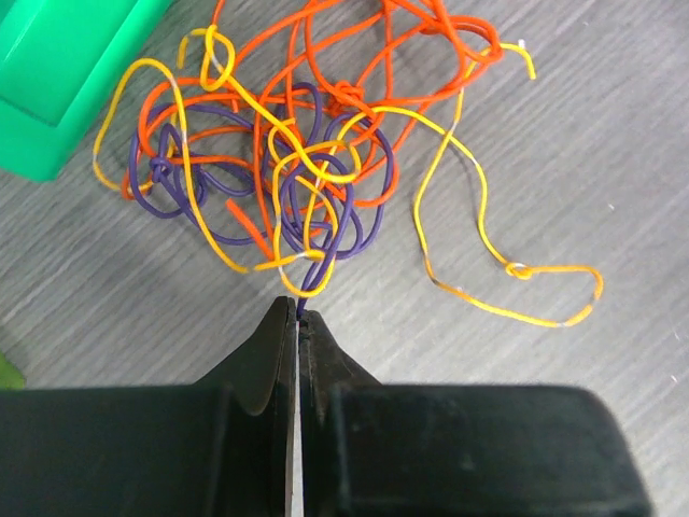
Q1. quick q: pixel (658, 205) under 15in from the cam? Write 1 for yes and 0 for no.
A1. 1

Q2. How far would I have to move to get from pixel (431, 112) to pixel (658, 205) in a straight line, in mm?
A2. about 104mm

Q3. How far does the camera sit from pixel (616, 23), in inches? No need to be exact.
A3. about 7in

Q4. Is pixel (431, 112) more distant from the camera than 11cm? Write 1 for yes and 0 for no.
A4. 1

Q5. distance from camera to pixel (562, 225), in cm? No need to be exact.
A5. about 19cm

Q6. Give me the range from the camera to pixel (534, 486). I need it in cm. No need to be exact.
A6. about 3cm

